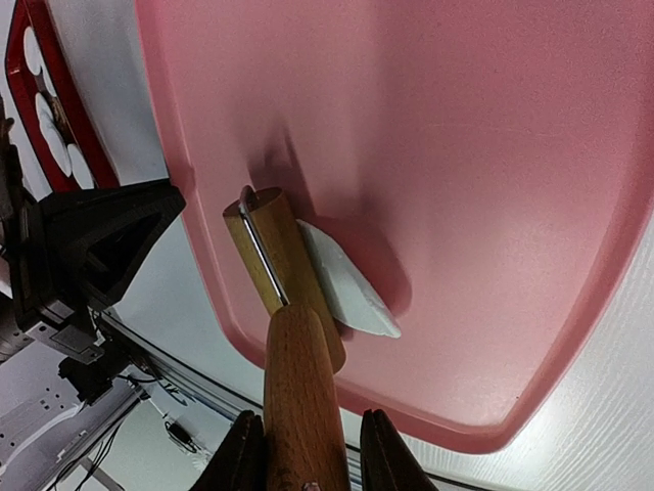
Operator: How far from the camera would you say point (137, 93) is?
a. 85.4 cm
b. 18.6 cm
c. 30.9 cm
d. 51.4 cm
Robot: b. 18.6 cm
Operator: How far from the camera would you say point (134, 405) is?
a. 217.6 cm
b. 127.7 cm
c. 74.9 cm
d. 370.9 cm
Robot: c. 74.9 cm
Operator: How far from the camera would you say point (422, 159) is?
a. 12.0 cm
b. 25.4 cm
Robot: a. 12.0 cm
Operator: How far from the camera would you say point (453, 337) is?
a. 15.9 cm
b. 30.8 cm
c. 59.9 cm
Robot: a. 15.9 cm
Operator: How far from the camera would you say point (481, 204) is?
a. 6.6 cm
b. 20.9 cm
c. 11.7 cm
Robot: c. 11.7 cm
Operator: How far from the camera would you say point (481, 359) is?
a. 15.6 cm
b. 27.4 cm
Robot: a. 15.6 cm
